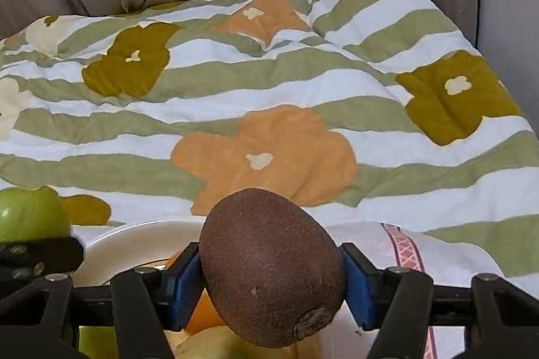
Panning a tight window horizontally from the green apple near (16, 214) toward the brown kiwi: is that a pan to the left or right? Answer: right
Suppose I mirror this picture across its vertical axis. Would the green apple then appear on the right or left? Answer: right
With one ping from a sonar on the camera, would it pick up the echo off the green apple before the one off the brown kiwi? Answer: no
